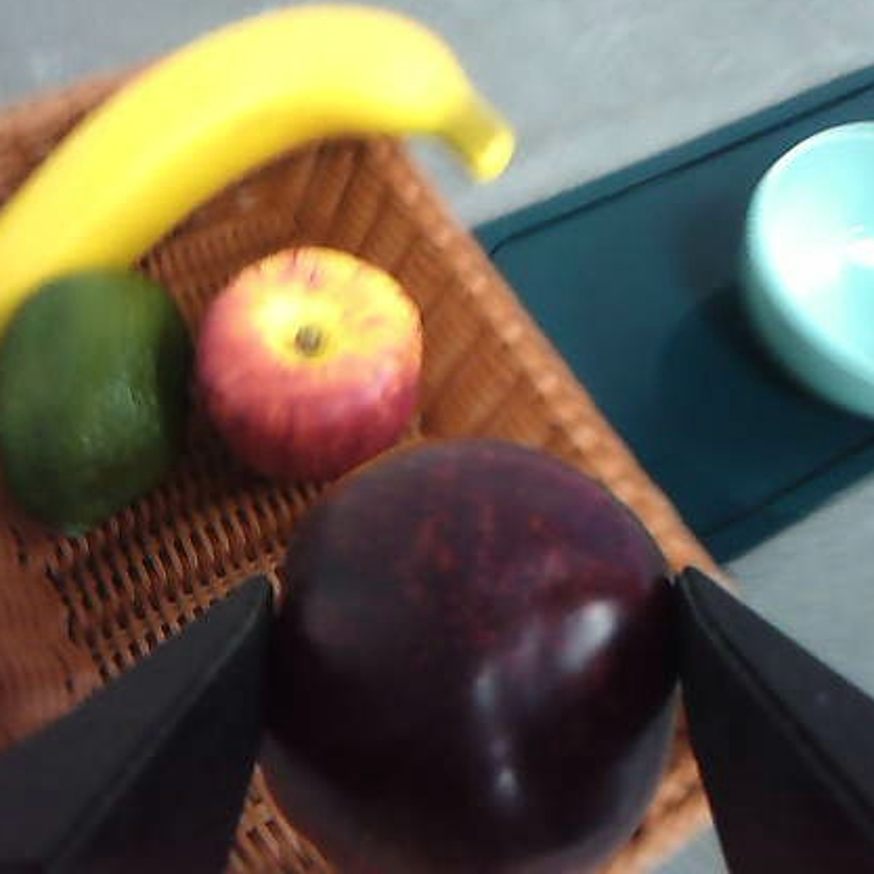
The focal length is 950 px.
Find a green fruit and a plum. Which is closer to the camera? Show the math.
Green fruit: at (89, 392), depth ≈ 27.5 cm
Plum: at (472, 654), depth ≈ 10.2 cm
Compare the depths: 10.2 < 27.5
Answer: plum
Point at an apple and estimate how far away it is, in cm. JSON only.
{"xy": [311, 361], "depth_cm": 27.4}
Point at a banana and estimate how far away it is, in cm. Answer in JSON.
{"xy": [189, 139], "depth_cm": 30.7}
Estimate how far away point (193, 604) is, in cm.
30.2
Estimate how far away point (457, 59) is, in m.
0.45
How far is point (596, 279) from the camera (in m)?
0.39
